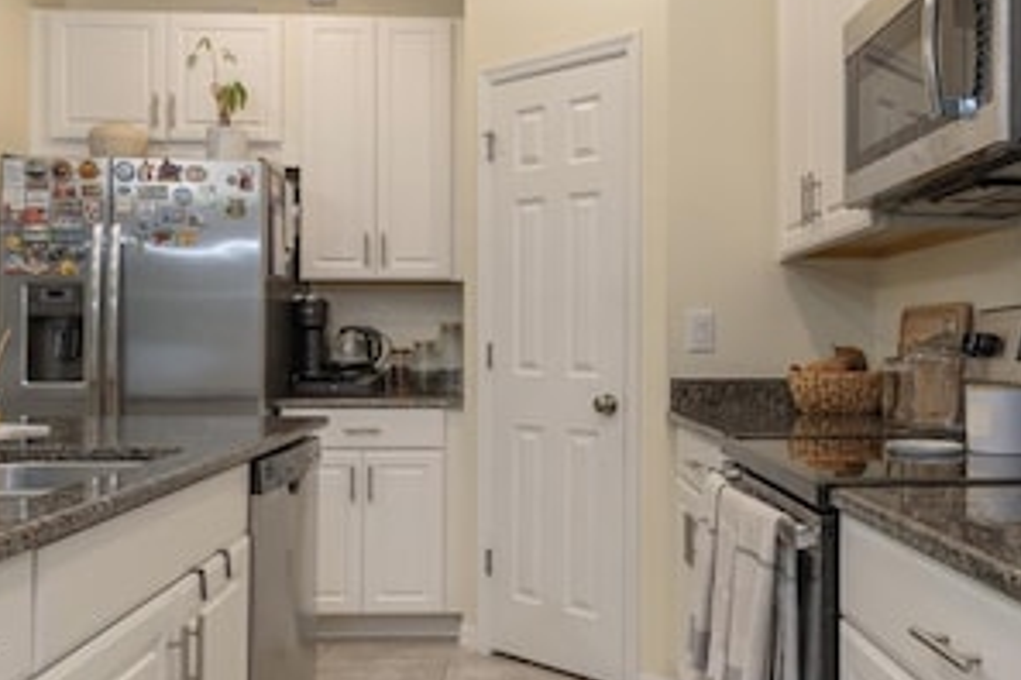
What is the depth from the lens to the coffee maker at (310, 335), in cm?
418.0
